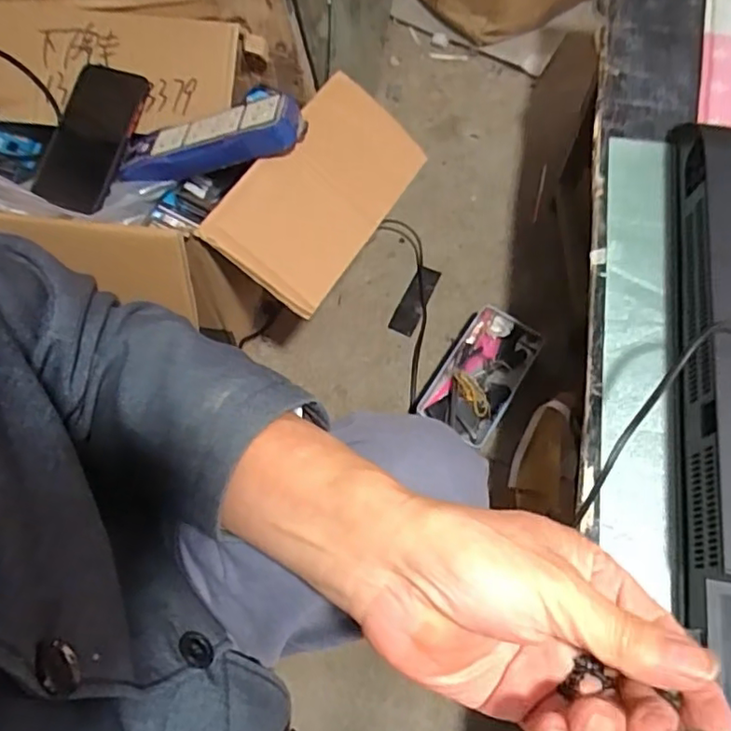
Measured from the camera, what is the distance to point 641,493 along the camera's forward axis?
1.621ft

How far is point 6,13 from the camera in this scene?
64.0 cm

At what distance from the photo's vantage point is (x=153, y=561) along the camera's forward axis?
0.34 metres

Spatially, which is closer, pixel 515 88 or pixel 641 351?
pixel 641 351

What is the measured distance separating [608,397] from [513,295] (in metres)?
0.40

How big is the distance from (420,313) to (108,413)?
57.2 centimetres

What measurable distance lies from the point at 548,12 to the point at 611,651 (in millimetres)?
1071

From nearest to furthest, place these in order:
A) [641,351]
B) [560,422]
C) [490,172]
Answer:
[641,351]
[560,422]
[490,172]

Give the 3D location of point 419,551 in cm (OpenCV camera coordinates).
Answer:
(2.1, 7.3, 24.1)

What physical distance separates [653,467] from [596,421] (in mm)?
56

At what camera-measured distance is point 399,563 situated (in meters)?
0.24

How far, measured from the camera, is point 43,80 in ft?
2.13

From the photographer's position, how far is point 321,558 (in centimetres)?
26.7

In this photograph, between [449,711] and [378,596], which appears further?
[449,711]

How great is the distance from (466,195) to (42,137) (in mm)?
588

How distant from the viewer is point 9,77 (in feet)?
2.13

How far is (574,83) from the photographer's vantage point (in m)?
1.03

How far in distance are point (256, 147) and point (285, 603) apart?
1.399 ft

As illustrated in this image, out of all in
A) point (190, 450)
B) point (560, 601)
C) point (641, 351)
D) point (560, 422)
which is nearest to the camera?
point (560, 601)

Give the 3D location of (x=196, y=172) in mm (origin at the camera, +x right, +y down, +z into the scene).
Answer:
(-168, -192, 605)

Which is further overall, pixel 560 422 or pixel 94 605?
pixel 560 422

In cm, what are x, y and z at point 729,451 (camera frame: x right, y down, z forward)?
(25.5, 6.0, 42.8)

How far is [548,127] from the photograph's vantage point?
3.273ft
